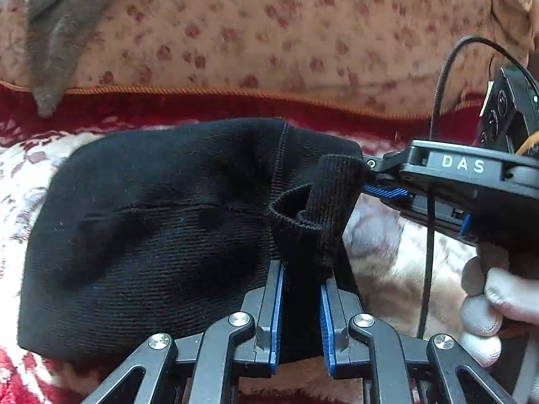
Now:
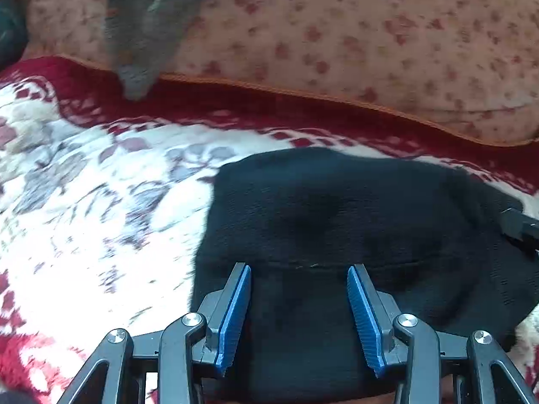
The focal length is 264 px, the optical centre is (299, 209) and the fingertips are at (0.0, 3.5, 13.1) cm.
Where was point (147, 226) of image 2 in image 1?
[27, 224]
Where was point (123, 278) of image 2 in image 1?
[9, 266]
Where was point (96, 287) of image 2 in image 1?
out of view
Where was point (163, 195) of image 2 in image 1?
[41, 198]
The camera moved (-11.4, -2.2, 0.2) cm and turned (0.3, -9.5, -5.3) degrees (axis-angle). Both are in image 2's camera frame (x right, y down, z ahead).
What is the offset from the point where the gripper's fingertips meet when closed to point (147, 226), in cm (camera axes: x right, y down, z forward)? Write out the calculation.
Same point in image 1: (27, 224)
Lens distortion: too large to triangulate
Depth by eye ≈ 19.3 cm
Right of the camera ≈ -12.7 cm
Down from the camera ≈ 1.4 cm
Offset = (right, down, depth) − fingertips = (-12.7, 1.4, 19.3) − (0.0, 3.5, 13.1) = (-12.7, -2.1, 6.2) cm
Would closing now pinch that exact spot? no
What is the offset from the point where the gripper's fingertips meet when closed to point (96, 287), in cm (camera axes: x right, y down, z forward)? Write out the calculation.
Same point in image 1: out of view, so can't triangulate
Depth by eye ≈ 14.8 cm
Right of the camera ≈ -15.3 cm
Down from the camera ≈ 5.9 cm
Offset = (right, down, depth) − fingertips = (-15.3, 5.9, 14.8) − (0.0, 3.5, 13.1) = (-15.3, 2.4, 1.7) cm
Would closing now pinch that exact spot? no
